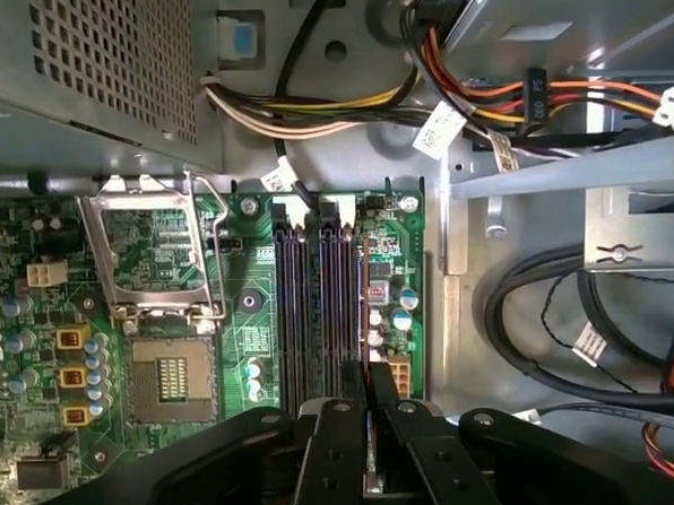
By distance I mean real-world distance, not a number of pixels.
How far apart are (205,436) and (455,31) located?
14.3cm

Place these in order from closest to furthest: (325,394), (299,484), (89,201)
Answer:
(299,484), (89,201), (325,394)

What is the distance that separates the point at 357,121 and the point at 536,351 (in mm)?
145

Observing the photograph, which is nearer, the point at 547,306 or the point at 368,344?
the point at 368,344

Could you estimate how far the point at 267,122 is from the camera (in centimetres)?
19.3

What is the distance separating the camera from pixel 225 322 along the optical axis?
0.208 metres

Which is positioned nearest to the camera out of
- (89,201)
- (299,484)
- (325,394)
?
(299,484)

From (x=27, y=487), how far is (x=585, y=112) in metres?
0.319

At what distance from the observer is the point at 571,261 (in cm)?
20.4

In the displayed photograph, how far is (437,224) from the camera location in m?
0.213

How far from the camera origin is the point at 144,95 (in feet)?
0.404

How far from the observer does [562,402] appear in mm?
223

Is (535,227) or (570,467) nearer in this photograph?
(570,467)

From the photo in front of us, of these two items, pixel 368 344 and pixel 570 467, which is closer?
pixel 570 467

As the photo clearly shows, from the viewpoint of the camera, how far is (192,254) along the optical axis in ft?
0.646

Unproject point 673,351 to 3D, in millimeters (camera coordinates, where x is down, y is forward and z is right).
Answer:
(38, 169, 128)

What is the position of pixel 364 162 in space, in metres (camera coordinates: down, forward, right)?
(-0.043, 0.210, 0.013)

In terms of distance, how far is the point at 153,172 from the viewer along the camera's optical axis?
17.0 cm

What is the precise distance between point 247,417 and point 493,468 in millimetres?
60

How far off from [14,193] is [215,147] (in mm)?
100

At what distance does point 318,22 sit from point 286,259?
110 mm

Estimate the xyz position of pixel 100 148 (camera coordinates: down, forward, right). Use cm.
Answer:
(-2.7, 11.6, -6.2)

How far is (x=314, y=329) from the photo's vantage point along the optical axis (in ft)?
0.662
